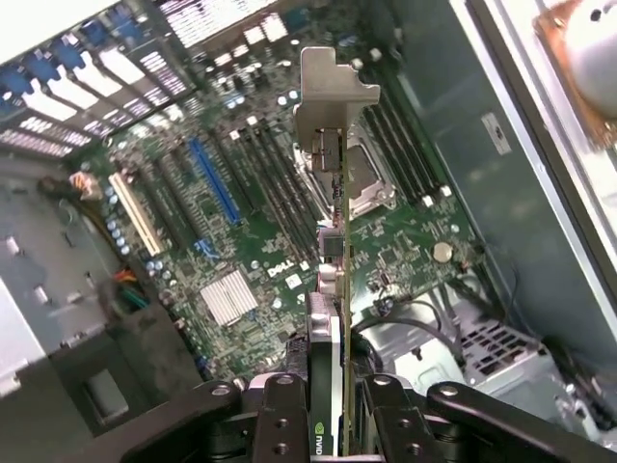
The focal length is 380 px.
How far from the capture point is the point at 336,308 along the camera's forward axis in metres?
0.147

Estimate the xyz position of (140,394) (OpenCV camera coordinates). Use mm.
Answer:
(-117, 110, 263)

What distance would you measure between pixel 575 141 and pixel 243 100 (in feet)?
1.172

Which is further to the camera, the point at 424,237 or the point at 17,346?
the point at 424,237

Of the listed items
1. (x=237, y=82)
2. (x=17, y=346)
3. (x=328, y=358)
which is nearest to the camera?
(x=328, y=358)

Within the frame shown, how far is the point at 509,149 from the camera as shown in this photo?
0.256 m

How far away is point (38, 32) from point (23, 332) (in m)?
0.180

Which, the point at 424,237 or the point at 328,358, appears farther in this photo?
the point at 424,237

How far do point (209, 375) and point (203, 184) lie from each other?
192 mm

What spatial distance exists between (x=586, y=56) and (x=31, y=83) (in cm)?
49.2

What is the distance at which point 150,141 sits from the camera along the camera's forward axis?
0.372m

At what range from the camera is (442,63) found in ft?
0.936

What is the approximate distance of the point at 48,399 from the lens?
0.231 metres

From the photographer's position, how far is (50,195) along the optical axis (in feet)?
1.039

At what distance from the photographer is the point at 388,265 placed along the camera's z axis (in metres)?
0.385

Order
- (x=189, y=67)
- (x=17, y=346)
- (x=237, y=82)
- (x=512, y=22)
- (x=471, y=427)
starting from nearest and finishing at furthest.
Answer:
(x=471, y=427), (x=17, y=346), (x=189, y=67), (x=237, y=82), (x=512, y=22)

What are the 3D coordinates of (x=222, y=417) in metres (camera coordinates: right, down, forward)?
(-0.021, 0.045, 0.093)

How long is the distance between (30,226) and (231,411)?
27.0 cm

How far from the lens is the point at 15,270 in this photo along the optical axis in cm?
24.7

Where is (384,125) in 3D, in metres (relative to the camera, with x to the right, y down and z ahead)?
(0.076, -0.109, 0.375)

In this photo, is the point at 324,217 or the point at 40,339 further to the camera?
the point at 324,217

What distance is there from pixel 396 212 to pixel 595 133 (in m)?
0.236

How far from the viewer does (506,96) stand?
0.756 feet
